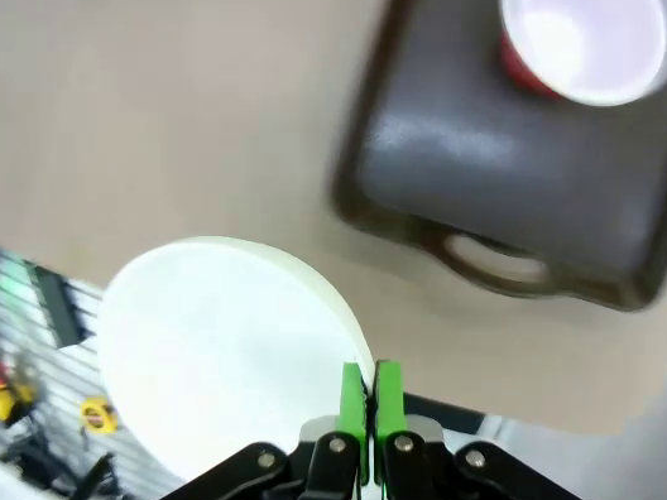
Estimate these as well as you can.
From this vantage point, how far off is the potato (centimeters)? No potato in this image
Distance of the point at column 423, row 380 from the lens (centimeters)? 38.3 cm
